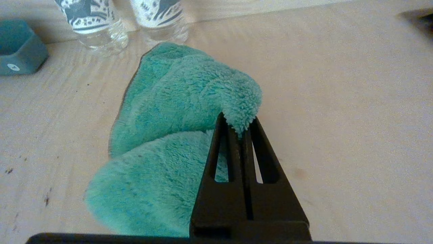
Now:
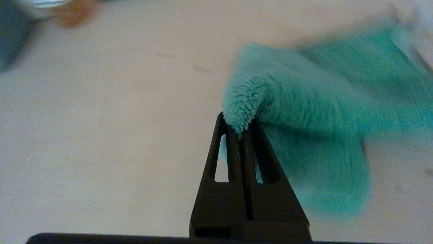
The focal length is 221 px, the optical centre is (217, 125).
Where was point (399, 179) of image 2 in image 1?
out of view
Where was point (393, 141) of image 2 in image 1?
out of view
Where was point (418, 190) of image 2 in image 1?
out of view
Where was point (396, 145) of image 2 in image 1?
out of view
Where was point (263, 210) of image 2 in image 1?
on the gripper
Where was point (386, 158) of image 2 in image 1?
out of view
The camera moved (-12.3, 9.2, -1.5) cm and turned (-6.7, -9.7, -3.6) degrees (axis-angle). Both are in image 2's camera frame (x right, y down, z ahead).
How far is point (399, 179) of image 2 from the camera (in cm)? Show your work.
Match in image 1: out of view, so can't triangulate
Estimated depth: about 18.1 cm
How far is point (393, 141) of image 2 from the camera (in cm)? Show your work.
Match in image 1: out of view, so can't triangulate
Estimated depth: about 19.1 cm
